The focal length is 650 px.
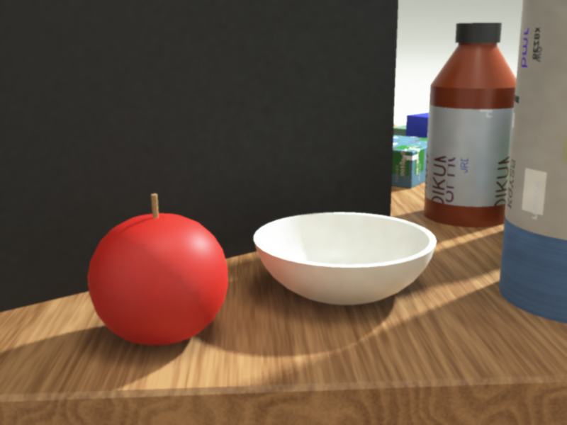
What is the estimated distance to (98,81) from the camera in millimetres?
324

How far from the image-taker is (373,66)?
43.1 cm

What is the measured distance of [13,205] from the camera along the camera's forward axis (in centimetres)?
31.2

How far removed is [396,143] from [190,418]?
40.6 centimetres

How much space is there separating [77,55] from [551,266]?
0.246 m

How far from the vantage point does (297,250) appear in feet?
1.200

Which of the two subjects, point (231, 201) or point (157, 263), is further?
point (231, 201)

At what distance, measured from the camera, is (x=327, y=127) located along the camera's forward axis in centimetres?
41.9

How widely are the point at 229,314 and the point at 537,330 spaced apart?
143 millimetres

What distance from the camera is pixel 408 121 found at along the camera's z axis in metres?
0.666

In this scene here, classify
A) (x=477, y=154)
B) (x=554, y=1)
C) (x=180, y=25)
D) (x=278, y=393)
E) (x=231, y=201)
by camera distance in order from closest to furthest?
(x=278, y=393), (x=554, y=1), (x=180, y=25), (x=231, y=201), (x=477, y=154)

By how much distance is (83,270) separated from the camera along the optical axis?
13.36 inches

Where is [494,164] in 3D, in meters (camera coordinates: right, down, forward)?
(0.143, -0.032, 0.441)

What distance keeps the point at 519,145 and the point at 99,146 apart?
20.7 centimetres

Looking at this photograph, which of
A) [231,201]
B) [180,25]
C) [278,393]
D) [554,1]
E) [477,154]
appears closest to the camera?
[278,393]

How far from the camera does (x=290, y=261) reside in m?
0.300

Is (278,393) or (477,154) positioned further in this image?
(477,154)

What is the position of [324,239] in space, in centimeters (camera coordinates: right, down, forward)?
(2.4, 1.5, 37.5)

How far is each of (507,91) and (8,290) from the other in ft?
1.071

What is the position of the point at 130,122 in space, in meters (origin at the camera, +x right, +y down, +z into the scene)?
(-0.080, -0.047, 0.338)

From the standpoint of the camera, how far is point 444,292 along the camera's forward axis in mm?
339

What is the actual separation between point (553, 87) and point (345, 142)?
16.6 centimetres

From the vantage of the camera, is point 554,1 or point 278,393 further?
point 554,1
